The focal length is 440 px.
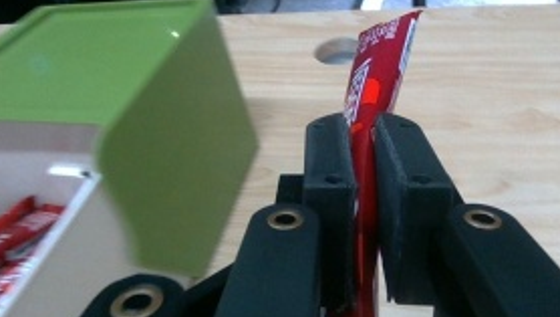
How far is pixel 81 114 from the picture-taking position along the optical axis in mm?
202

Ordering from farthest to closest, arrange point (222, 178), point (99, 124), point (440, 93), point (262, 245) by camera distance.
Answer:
1. point (440, 93)
2. point (222, 178)
3. point (99, 124)
4. point (262, 245)

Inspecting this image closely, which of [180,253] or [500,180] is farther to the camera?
[500,180]

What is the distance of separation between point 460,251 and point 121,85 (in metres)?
0.19

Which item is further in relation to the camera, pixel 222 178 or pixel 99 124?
pixel 222 178

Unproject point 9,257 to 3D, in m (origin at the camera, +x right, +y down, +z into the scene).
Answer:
(-0.150, 0.055, 0.260)

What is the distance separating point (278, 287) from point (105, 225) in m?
0.16

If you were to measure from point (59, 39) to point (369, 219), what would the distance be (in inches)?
10.23

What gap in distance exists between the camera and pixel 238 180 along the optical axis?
320mm

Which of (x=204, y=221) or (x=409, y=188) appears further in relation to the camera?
(x=204, y=221)

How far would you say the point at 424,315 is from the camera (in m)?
0.23

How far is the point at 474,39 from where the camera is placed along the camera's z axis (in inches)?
15.71

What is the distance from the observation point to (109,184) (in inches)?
7.67

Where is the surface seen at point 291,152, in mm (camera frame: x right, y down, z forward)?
(9, -5, 346)

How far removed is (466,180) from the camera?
28.9 cm

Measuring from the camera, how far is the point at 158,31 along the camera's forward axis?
25.9cm

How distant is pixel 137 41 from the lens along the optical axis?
255mm

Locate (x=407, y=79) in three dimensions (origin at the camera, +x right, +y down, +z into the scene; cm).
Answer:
(11.4, -7.0, 37.8)

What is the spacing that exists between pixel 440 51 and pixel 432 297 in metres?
0.36

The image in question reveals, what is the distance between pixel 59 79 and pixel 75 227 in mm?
97

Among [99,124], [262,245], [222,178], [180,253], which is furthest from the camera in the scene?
[222,178]

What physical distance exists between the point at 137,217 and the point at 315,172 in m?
0.15

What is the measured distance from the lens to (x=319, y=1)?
71.87 inches
